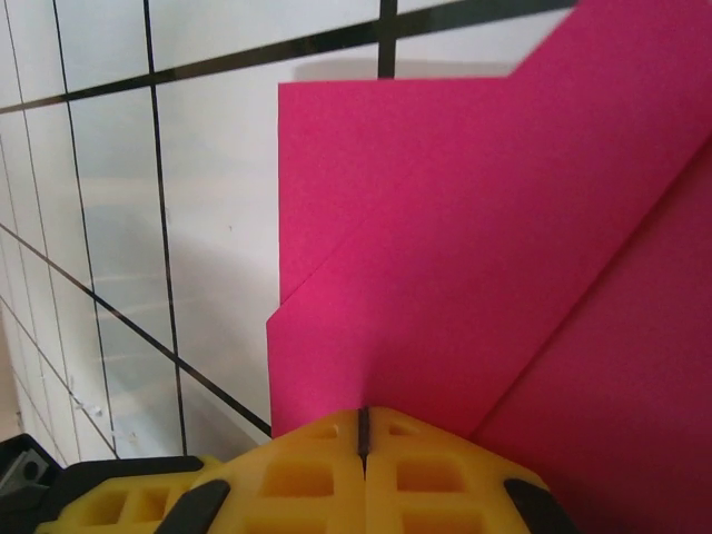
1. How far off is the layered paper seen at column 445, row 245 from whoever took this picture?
7.4 centimetres.
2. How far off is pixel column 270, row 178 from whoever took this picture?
10.6 centimetres.
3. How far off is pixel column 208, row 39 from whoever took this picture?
11.5 centimetres.
